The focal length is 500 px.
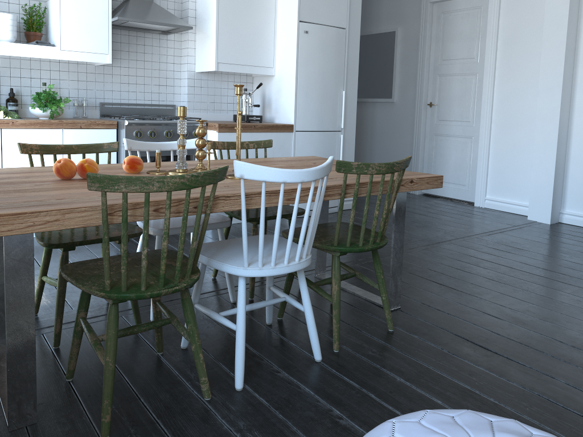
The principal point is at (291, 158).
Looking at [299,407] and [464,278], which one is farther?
[464,278]

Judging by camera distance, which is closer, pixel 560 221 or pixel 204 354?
pixel 204 354

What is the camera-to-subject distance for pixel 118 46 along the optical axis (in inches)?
173

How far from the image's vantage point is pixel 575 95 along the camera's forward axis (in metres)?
4.77

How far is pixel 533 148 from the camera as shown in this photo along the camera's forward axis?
4905 mm

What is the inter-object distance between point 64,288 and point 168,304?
600 millimetres

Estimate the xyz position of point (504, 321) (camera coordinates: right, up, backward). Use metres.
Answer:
(1.06, -0.82, -2.51)

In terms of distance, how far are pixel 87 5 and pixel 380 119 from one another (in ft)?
13.3

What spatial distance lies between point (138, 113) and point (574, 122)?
13.4 feet

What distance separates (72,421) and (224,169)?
944 mm

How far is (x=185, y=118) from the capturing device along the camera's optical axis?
4.21 meters

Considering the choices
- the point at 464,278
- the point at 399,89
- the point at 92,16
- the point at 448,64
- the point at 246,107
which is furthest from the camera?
the point at 399,89

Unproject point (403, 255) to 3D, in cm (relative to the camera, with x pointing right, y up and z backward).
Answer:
(81, -69, -361)

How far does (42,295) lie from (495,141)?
15.1 feet

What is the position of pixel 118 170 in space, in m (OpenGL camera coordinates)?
(-0.80, -0.05, -2.31)

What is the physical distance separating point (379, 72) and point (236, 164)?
209 inches

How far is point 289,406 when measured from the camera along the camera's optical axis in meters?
1.73

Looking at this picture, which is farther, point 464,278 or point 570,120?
point 570,120

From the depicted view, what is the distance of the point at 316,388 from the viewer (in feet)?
6.07

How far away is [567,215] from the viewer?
4.86m

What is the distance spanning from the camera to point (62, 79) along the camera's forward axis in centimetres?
416

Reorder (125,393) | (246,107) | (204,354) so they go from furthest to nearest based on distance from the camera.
(246,107) > (204,354) > (125,393)

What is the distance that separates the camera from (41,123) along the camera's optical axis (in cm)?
363
